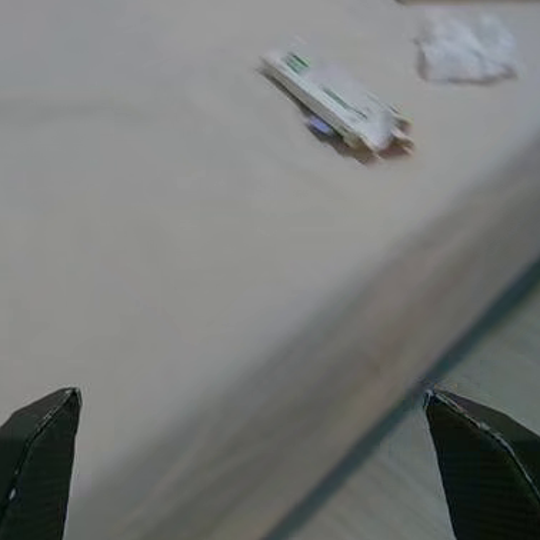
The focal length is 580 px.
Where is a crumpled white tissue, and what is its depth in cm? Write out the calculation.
Location: (469, 45)
Edge pixels: (417, 47), (515, 47)
Apparent span = 515 - 417 = 98 px
Physical span ≈ 7.9 cm
Distance = focal length * physical span / apparent span = 580 * 7.9 / 98 = 46.8 cm
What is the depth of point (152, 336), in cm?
29.2
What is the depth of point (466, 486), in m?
0.10
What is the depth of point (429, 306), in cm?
39.6
